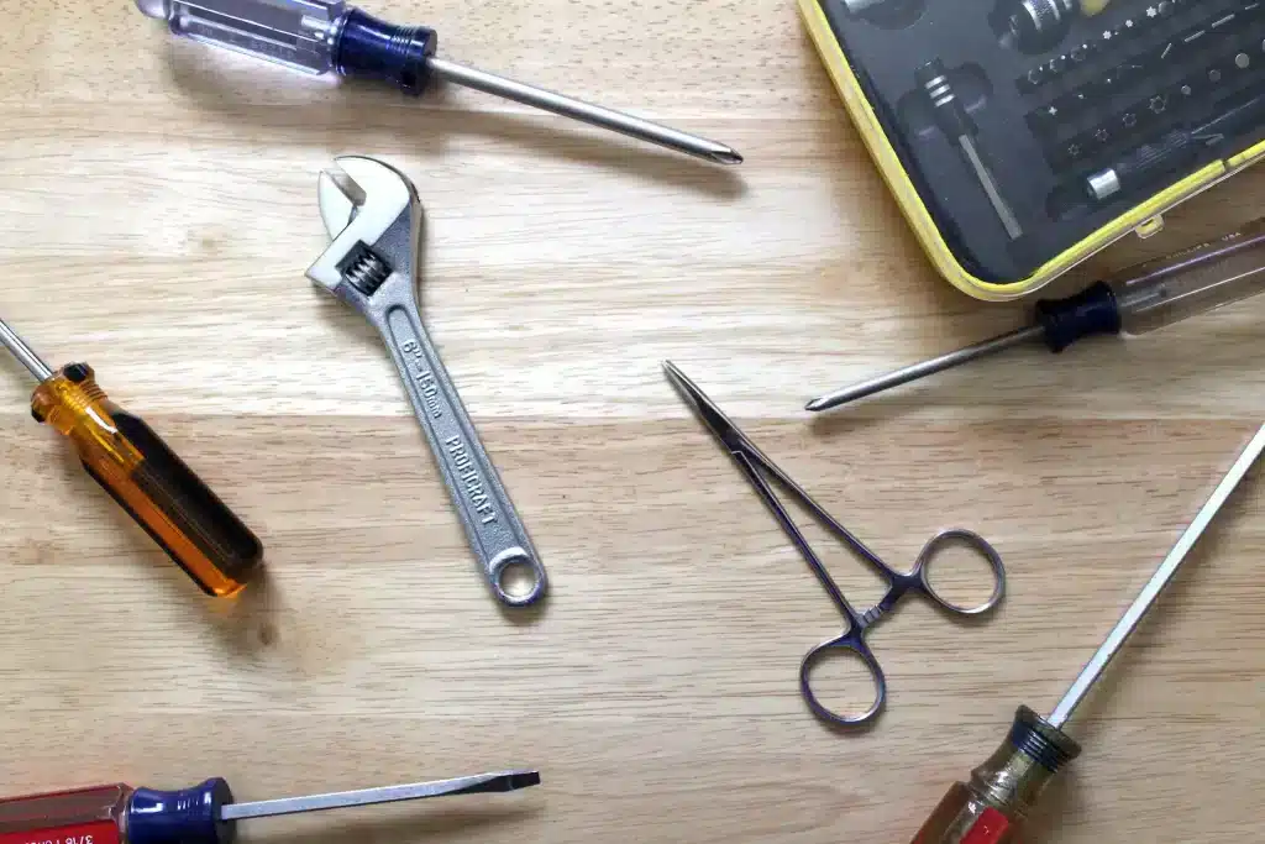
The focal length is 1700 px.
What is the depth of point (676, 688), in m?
0.558
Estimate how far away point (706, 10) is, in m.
0.578
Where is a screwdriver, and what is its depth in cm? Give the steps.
Location: (964, 137)
Edges: (925, 64), (1017, 239)
Apparent size = sqrt((1017 - 925)^2 + (239 - 64)^2) = 198 px
Physical size ≈ 6.4 cm
Distance from the camera = focal length * physical size / apparent size = 1700 * 6.4 / 198 = 54.9 cm
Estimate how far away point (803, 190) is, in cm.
57.4
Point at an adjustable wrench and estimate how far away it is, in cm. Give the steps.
Location: (429, 387)
Edges: (337, 160), (524, 603)
Apparent size = sqrt((524 - 337)^2 + (603 - 160)^2) = 481 px
Physical size ≈ 15.8 cm
Distance from the camera = focal length * physical size / apparent size = 1700 * 15.8 / 481 = 55.8 cm
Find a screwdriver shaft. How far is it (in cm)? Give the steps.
Location: (382, 796)
Edges: (220, 813), (539, 776)
Apparent size = sqrt((539 - 220)^2 + (813 - 776)^2) = 321 px
Physical size ≈ 10.1 cm
Distance from the camera = focal length * physical size / apparent size = 1700 * 10.1 / 321 = 53.5 cm
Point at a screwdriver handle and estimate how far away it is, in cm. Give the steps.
Location: (150, 482)
Edges: (48, 378), (246, 581)
Apparent size = sqrt((246 - 48)^2 + (581 - 378)^2) = 284 px
Physical size ≈ 9.0 cm
Distance from the camera = focal length * physical size / apparent size = 1700 * 9.0 / 284 = 53.9 cm
